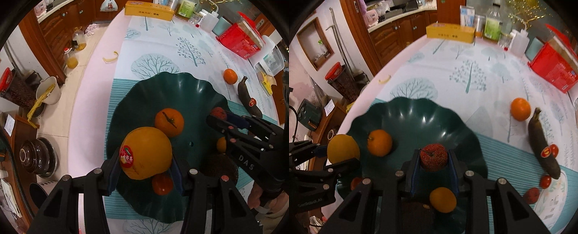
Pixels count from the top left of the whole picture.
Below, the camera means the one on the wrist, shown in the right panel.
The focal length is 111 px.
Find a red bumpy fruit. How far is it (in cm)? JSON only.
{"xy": [433, 159], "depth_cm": 10.7}
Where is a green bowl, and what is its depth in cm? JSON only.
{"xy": [415, 115], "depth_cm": 17.0}
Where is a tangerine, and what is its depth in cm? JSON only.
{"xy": [379, 143], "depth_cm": 13.2}
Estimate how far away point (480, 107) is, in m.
0.190
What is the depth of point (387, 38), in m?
0.871
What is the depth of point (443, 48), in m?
0.288
